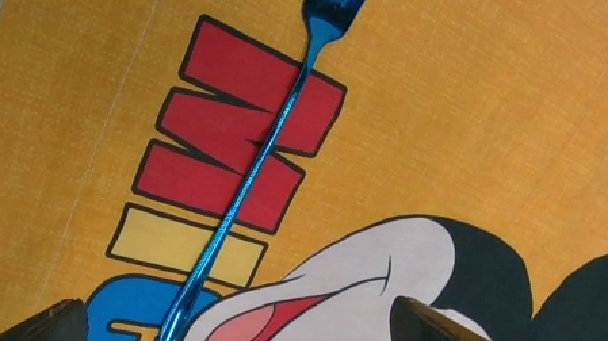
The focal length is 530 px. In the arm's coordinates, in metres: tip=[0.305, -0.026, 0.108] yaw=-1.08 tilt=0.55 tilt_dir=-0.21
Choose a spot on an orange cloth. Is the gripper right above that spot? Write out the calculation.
Orange cloth: pixel (494, 66)
Where the gripper would land: (160, 200)
Offset right in the image ~ 0.165 m
Offset up in the image ~ 0.047 m
Image right, in the arm's axes = (cos(yaw), sin(yaw)) = (cos(-1.08), sin(-1.08)) = (0.471, -0.882)
Image up, in the arm's axes = (-sin(yaw), cos(yaw)) = (0.882, 0.471)
Move = offset right * image right + offset up * image up = 0.165 * (0.471, -0.882) + 0.047 * (0.882, 0.471) = (0.119, -0.123) m
Target = tip + move = (0.305, -0.026) + (0.119, -0.123) = (0.424, -0.149) m
Length of the move = sqrt(0.119**2 + (-0.123)**2) = 0.171 m
Lined up (within 0.02 m)? 0.171 >= 0.02, so no
